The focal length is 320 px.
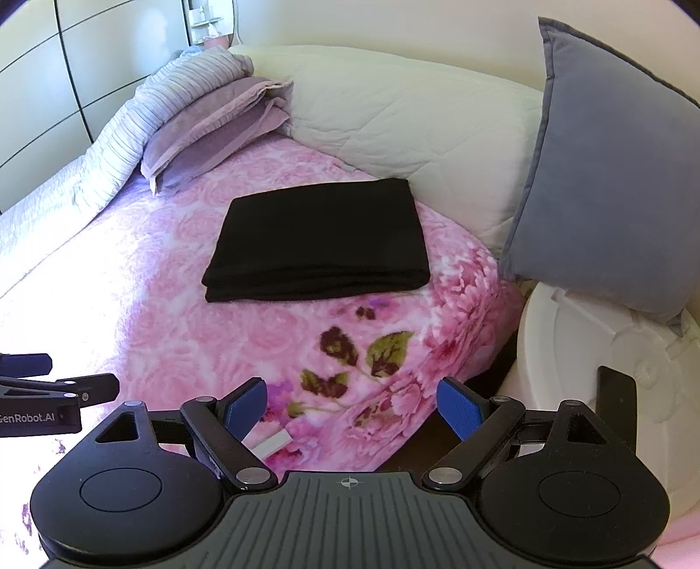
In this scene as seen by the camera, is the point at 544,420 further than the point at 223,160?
No

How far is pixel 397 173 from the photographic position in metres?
0.65

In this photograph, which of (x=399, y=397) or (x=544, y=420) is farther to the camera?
(x=399, y=397)

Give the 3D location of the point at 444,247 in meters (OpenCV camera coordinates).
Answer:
(0.179, -0.095, 0.554)

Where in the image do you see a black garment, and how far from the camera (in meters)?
[324,241], 0.524 meters

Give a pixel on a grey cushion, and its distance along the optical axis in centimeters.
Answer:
(604,188), 34.4 centimeters

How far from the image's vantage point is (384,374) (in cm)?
43.9

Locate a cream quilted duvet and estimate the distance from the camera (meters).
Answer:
(394,114), 0.604 meters

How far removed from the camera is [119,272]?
59.1 cm

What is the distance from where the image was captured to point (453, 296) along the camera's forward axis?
498 mm

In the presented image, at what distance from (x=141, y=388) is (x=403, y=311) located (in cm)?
41.4

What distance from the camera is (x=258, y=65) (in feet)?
2.68

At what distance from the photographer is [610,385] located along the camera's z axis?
1.107ft

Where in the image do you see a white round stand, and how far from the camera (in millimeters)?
(582, 359), 388 millimeters

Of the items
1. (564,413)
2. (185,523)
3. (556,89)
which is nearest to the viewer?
(185,523)

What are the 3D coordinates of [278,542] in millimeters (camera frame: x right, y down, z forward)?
(-10, 37, 40)

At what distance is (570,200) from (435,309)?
0.28 m

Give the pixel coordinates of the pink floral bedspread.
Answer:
(175,280)

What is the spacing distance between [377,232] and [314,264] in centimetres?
12.4

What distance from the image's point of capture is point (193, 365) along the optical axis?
43.4cm

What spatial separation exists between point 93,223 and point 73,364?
0.49 m

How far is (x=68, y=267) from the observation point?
631 mm
